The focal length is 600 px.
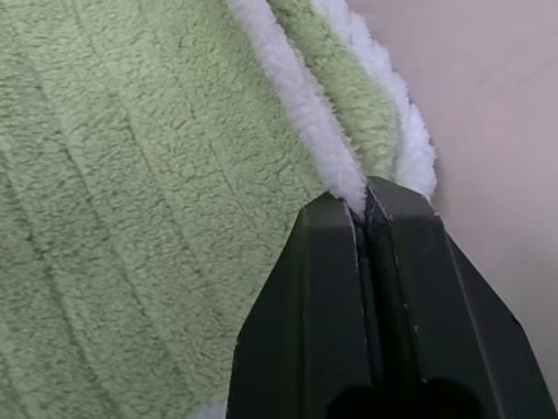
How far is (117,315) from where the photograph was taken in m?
0.10

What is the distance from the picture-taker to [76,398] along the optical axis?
9.6 centimetres

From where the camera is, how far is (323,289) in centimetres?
6.8

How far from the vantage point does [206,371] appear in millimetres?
97

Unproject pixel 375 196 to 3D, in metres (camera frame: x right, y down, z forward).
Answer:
(0.014, -0.002, 0.084)

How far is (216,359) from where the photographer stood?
0.10m

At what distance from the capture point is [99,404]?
9.6cm

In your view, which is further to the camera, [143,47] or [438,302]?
[143,47]

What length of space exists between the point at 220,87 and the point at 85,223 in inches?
1.35

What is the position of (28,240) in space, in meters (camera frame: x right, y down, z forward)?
(-0.043, 0.005, 0.105)

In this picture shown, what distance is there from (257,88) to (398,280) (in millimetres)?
54

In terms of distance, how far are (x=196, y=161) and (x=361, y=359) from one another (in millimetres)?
57

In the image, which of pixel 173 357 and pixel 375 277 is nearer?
pixel 375 277

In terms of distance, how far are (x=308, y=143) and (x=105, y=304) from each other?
1.71 inches

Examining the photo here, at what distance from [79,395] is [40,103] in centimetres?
5.3

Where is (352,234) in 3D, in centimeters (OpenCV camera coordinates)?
(0.9, 0.3, 7.6)

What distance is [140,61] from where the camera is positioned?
0.11 metres

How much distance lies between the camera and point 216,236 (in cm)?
10.5

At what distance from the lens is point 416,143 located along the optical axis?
10.9 centimetres

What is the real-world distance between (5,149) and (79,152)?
0.01 meters

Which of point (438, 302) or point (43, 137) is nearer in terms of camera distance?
point (438, 302)
